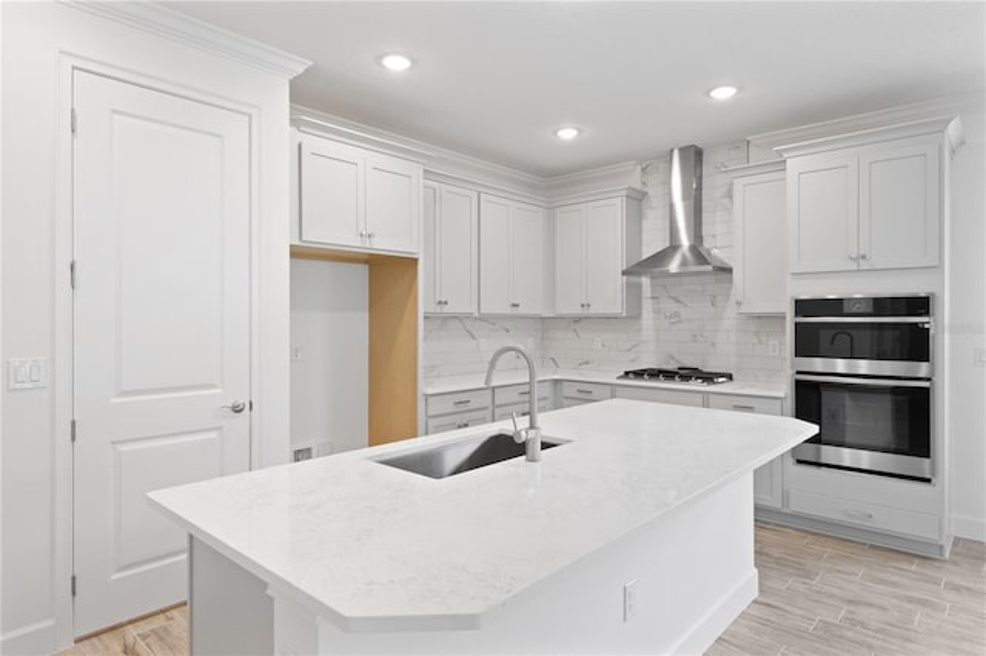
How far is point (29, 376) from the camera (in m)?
2.35
